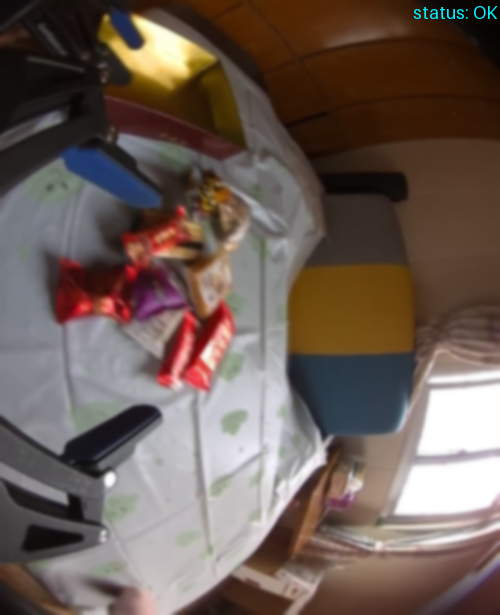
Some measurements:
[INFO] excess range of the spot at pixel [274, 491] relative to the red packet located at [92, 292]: 32.8cm
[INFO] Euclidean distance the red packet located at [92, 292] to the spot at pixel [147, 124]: 19.4cm
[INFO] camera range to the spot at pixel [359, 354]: 84.6cm
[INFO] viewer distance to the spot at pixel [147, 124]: 19.5cm
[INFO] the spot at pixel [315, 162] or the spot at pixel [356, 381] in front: the spot at pixel [356, 381]
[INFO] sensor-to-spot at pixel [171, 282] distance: 26.2cm
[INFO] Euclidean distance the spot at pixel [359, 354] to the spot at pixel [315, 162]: 126.1cm
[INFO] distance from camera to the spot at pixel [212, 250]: 32.3cm
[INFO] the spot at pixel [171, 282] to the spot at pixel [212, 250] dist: 8.9cm
